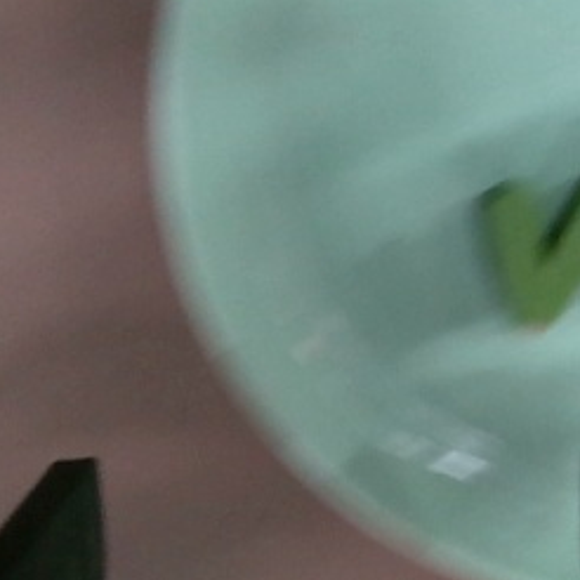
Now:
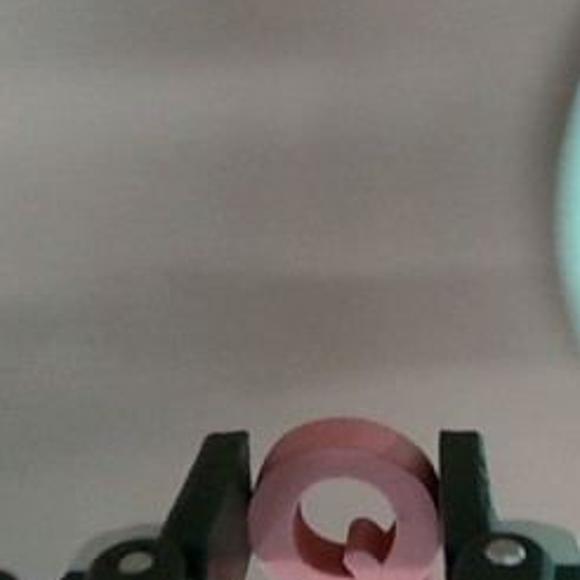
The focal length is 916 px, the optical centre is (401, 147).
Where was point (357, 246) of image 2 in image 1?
[41, 434]
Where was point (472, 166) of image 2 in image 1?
[123, 304]
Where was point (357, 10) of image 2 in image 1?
out of view
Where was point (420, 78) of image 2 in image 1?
[16, 227]
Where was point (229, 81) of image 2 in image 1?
out of view
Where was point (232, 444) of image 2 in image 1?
on the gripper
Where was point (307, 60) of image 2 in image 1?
out of view
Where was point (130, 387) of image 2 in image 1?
out of view
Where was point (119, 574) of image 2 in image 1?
on the gripper
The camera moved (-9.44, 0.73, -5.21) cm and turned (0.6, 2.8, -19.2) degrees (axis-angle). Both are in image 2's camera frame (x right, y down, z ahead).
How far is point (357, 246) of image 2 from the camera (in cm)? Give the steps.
Match in image 1: (41, 434)
Lens distortion: small
Without the rotation = (41, 434) rotated by (-0.6, -2.8, 19.2) degrees = (-91, 306)
Disparity in x = -91 - 357 = -448 px
Pixels from centre = -91 - 401 = -492 px
Depth = (focal length * move right - pixels from centre * move ahead) / disparity = (916 * (-9.44) - (-492) * (-5.21)) / (-448) = (-8647.04 - 2563.32) / (-448) = -11210.36 / (-448) = 25.0 cm
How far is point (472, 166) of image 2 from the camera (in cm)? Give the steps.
Match in image 1: (123, 304)
Lens distortion: small
Without the rotation = (123, 304) rotated by (-0.6, -2.8, 19.2) degrees = (35, 207)
Disparity in x = 35 - 472 = -437 px
Pixels from centre = 35 - 401 = -366 px
Depth = (focal length * move right - pixels from centre * move ahead) / disparity = (916 * (-9.44) - (-366) * (-5.21)) / (-437) = (-8647.04 - 1906.86) / (-437) = -10553.9 / (-437) = 24.2 cm
